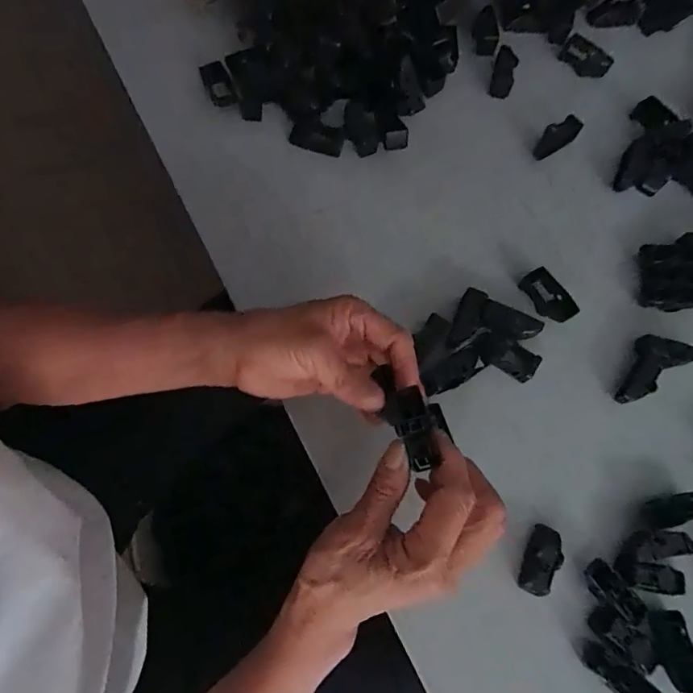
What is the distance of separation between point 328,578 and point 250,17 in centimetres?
49.3

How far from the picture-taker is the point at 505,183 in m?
0.44

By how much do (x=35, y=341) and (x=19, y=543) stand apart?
0.498ft

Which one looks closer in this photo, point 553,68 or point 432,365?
point 432,365

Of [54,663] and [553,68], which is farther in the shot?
[553,68]

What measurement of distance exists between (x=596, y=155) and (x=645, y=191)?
0.185 ft

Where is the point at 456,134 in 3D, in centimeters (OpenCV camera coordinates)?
(10.2, -19.7, 45.4)

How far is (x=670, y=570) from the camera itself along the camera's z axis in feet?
1.13

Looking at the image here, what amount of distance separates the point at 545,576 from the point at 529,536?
30 millimetres

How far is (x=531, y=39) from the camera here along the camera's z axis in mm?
502

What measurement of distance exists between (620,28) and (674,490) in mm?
474

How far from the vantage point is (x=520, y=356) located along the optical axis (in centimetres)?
38.4

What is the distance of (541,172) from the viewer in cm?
45.6

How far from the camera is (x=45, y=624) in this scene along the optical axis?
224 millimetres

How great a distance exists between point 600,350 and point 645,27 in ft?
1.24

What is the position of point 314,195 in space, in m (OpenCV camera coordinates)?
(-0.029, -0.139, 0.449)

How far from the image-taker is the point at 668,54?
51.2cm

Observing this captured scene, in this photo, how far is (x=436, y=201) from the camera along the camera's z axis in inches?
17.31

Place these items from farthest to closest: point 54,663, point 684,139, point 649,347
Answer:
point 684,139
point 649,347
point 54,663

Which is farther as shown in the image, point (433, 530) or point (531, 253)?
point (531, 253)

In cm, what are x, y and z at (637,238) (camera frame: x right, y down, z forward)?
(26.0, -9.7, 43.5)

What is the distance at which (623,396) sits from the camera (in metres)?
0.39

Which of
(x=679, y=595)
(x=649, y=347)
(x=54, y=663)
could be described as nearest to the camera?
(x=54, y=663)
